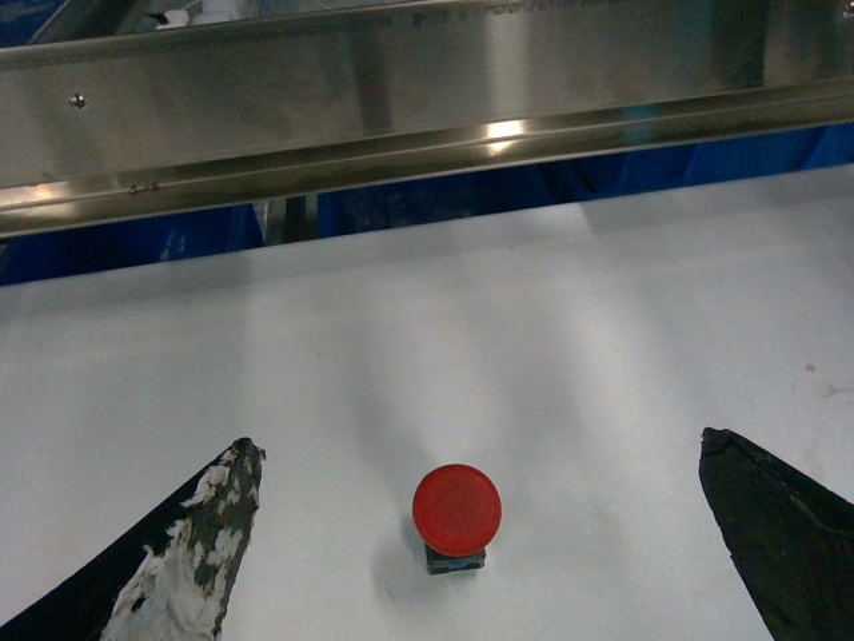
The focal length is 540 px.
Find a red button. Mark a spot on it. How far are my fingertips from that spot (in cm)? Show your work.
Where the fingertips would meet: pixel (487, 453), depth ≈ 10.0 cm
Red button: pixel (457, 513), depth ≈ 22.6 cm
Ahead = object depth − fingertip depth = 22.6 − 10.0 = 12.6 cm
Right of the fingertips ≈ -0.2 cm
Down from the fingertips ≈ 5.4 cm
Total distance = √(ahead² + right² + down²) = √(12.6² + (-0.2)² + 5.4²) = 13.7 cm
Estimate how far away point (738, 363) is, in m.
0.348
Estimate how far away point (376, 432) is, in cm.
32.7
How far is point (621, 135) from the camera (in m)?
0.344
